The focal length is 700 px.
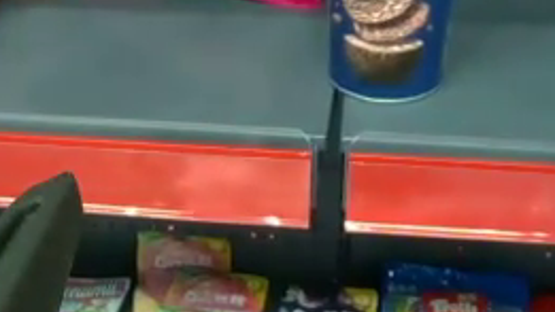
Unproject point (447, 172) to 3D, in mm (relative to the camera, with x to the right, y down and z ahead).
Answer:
(84, 9, 344)

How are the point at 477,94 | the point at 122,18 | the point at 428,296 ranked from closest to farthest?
1. the point at 477,94
2. the point at 122,18
3. the point at 428,296

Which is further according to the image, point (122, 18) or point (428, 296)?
point (428, 296)

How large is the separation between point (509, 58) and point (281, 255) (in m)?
0.442

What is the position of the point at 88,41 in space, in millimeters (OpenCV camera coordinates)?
(-117, -71, 455)

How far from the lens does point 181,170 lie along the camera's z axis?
36.3 centimetres

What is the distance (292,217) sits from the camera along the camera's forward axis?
0.362 meters

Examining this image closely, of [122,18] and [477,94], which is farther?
[122,18]

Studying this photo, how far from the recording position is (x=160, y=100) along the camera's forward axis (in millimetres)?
389

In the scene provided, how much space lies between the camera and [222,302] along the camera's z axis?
75.6 centimetres

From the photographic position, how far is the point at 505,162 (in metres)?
0.342

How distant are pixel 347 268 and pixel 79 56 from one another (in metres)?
0.456

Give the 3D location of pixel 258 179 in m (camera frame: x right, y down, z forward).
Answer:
(-0.009, 0.012, 0.359)

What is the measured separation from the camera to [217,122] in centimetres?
36.9

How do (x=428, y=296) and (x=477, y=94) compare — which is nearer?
(x=477, y=94)

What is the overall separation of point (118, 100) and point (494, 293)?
1.698 feet

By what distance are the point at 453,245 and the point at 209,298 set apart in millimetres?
282

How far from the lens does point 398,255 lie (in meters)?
0.798

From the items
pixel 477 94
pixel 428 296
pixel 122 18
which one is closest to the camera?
pixel 477 94

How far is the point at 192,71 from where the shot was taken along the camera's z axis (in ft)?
1.374

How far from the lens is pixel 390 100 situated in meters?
0.384
